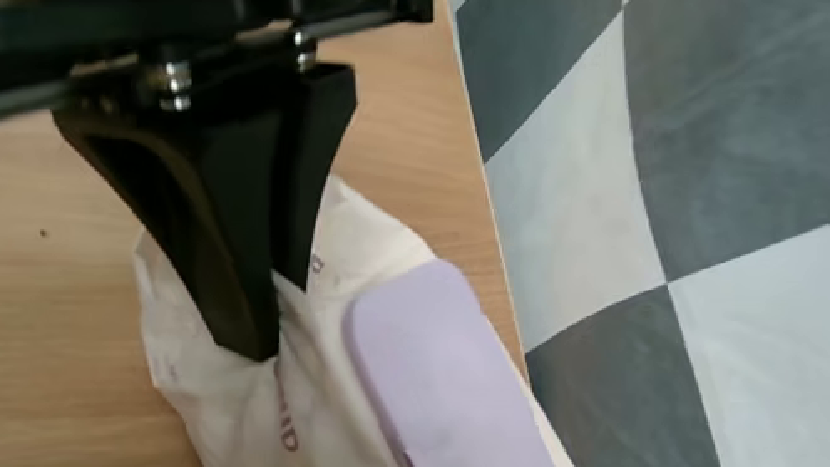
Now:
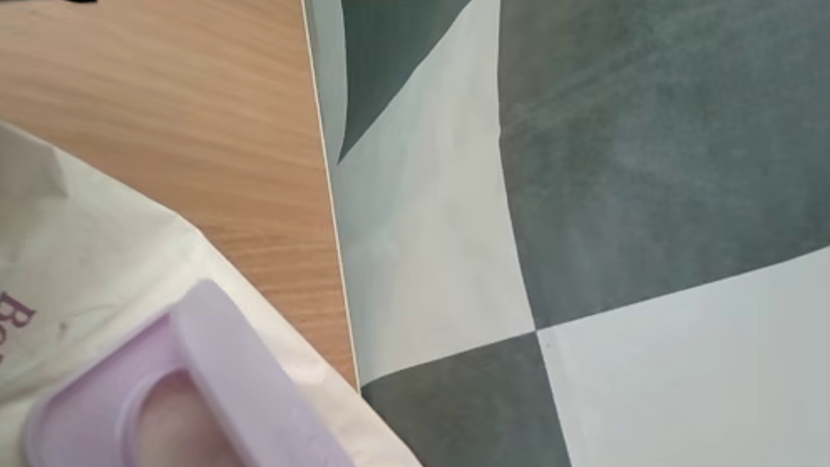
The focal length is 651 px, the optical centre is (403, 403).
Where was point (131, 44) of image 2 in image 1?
hidden
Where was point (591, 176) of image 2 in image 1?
[707, 162]
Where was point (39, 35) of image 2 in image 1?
hidden
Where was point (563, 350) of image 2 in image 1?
[689, 296]
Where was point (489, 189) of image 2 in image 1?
[622, 182]
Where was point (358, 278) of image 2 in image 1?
[513, 263]
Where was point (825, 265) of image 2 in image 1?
out of view
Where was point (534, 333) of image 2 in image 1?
[665, 285]
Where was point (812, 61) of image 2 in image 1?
out of view
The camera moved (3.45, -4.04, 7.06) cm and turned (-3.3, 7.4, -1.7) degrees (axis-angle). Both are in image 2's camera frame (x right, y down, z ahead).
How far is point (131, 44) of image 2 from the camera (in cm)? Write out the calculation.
Same point in image 1: hidden, so can't triangulate
Depth by eye ≈ 22.2 cm
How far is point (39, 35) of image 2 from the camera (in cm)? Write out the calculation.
Same point in image 1: hidden, so can't triangulate
Depth by eye ≈ 20.4 cm
